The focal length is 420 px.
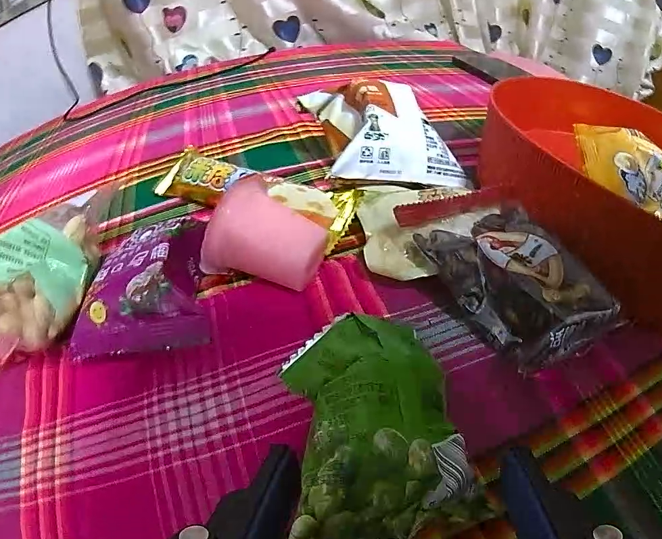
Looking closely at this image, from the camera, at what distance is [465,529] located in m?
0.099

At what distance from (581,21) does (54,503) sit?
1.069m

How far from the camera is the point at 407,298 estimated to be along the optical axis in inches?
6.72

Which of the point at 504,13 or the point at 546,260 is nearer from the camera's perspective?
the point at 546,260

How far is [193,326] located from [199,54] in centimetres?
58.6

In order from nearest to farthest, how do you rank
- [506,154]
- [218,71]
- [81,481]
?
[81,481]
[506,154]
[218,71]

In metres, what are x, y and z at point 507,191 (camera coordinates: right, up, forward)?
(0.084, 0.040, 0.188)

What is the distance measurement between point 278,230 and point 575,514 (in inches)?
5.45

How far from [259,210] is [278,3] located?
56.4 cm

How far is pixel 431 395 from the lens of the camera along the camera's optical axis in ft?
0.325

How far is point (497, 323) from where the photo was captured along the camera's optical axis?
140 millimetres

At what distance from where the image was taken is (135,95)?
466mm

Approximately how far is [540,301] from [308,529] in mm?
102

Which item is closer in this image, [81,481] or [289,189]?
[81,481]

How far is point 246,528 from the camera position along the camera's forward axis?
0.071 metres

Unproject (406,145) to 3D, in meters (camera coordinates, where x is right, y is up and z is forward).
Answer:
(0.036, 0.065, 0.206)

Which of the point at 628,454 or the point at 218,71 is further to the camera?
the point at 218,71

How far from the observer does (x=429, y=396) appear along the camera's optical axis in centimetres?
9.9

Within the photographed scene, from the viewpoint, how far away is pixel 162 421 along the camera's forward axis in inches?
5.27

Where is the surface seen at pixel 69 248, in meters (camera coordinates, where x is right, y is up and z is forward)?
(-0.111, 0.014, 0.153)

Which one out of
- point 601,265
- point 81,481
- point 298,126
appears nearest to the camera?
point 81,481

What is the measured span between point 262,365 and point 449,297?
81mm

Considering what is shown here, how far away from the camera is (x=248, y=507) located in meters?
0.077
